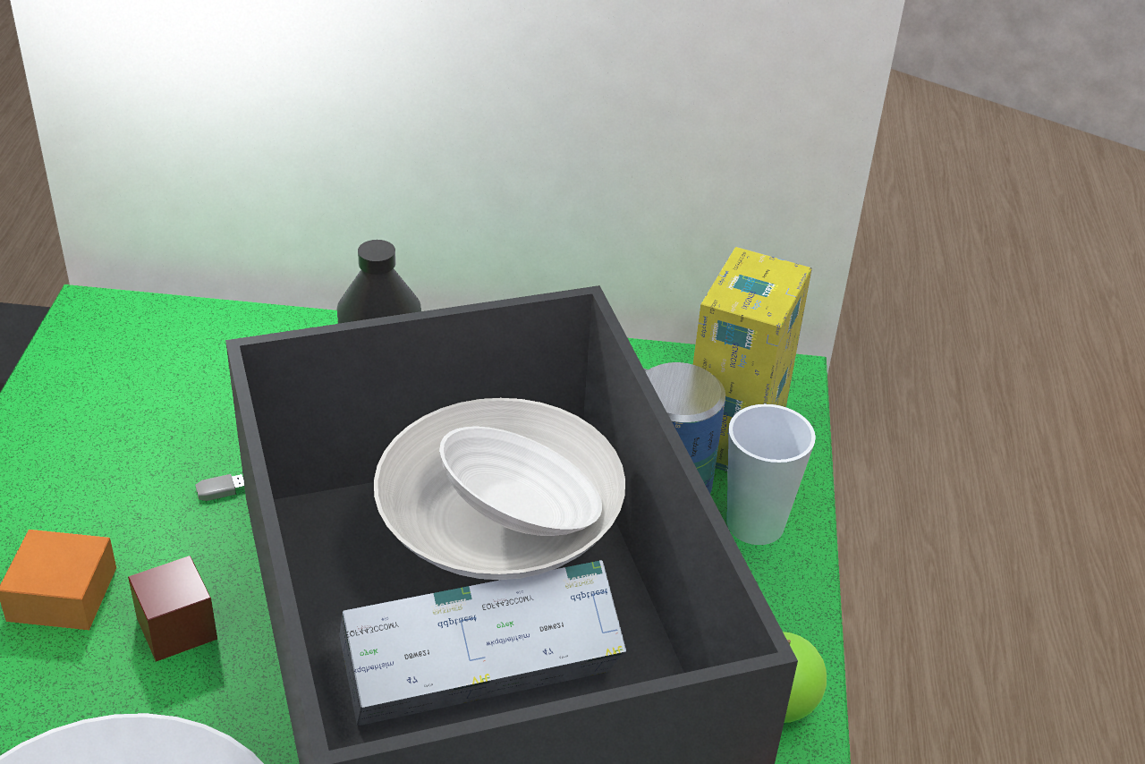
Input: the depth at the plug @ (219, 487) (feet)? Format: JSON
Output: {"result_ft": 4.1}
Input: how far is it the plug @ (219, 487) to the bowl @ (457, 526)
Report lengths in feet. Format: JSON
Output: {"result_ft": 0.8}
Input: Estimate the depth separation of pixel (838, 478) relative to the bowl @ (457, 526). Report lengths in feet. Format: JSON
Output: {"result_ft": 4.9}
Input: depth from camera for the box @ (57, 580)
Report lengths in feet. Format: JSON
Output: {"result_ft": 3.7}
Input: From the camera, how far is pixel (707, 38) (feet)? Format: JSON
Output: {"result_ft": 4.2}
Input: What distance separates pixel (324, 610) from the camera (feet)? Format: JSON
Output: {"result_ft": 3.8}
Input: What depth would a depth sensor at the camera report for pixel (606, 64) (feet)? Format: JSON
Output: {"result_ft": 4.3}
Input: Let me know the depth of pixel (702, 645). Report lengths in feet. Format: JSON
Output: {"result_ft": 3.5}
